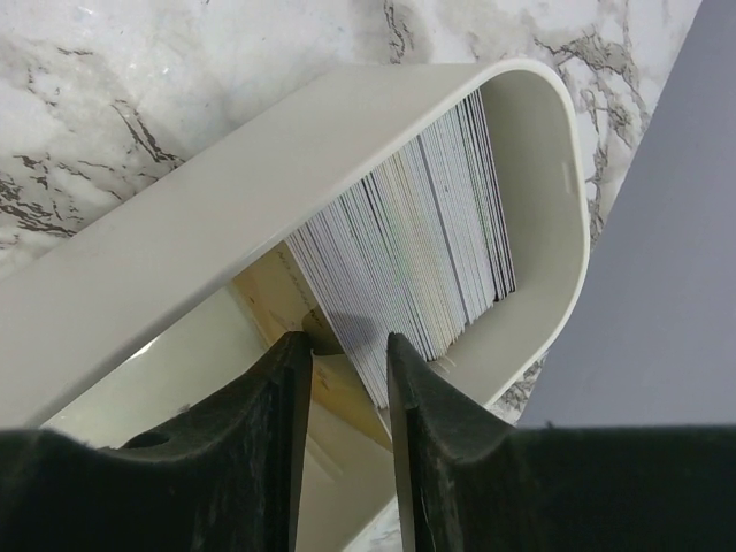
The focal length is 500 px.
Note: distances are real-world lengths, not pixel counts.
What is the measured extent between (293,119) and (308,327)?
6.3cm

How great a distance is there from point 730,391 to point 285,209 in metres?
0.313

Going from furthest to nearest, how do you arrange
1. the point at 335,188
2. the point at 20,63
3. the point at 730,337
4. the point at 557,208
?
the point at 730,337 > the point at 557,208 > the point at 20,63 > the point at 335,188

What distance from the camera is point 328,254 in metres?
0.135

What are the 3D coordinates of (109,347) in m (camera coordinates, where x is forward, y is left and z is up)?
(0.093, 0.049, -0.014)

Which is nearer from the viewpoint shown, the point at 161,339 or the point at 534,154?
the point at 534,154

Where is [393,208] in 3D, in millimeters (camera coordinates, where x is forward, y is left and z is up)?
(142, -7, 19)

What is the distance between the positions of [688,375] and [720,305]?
48 mm

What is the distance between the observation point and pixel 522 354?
173 millimetres

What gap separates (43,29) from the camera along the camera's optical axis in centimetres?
12.9

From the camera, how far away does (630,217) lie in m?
0.356

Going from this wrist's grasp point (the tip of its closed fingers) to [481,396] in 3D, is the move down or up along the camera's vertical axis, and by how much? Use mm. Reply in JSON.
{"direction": "down", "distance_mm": 20}

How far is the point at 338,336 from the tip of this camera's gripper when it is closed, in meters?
0.004

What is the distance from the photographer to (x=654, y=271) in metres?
0.341

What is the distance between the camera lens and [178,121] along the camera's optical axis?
156 millimetres

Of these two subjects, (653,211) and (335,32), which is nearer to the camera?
(335,32)

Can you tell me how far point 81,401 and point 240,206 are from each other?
10.1cm

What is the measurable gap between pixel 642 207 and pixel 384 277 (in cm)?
28.0

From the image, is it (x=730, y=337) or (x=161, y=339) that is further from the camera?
(x=730, y=337)

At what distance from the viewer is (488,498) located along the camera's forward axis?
35 millimetres

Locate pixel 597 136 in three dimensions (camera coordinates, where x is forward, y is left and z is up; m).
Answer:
(0.294, -0.135, 0.082)

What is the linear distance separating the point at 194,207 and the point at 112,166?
43mm

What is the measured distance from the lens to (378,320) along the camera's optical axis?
0.154 metres

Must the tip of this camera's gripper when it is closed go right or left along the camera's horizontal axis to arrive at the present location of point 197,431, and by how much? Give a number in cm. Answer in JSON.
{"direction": "left", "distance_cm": 2.0}

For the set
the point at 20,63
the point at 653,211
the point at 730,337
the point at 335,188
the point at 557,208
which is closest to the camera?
the point at 335,188

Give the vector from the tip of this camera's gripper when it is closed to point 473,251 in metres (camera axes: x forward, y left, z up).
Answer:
(0.019, -0.041, 0.028)

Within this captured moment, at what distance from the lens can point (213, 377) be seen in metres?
0.192
